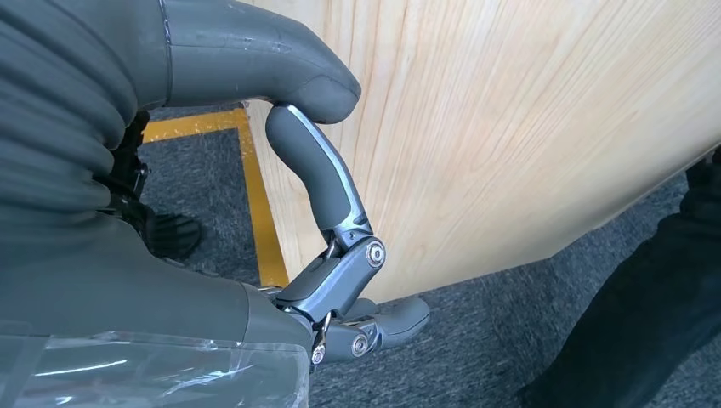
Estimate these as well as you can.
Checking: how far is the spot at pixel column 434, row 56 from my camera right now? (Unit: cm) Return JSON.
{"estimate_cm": 19.4}
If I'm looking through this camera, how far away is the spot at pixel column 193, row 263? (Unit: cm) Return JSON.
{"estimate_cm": 74.7}
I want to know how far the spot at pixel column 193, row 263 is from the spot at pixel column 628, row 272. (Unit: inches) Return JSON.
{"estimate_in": 28.2}
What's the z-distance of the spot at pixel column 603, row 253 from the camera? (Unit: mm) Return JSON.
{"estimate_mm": 764}
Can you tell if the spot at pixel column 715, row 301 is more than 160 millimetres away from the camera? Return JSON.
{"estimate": true}
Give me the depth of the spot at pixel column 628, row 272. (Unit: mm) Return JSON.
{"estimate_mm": 459}
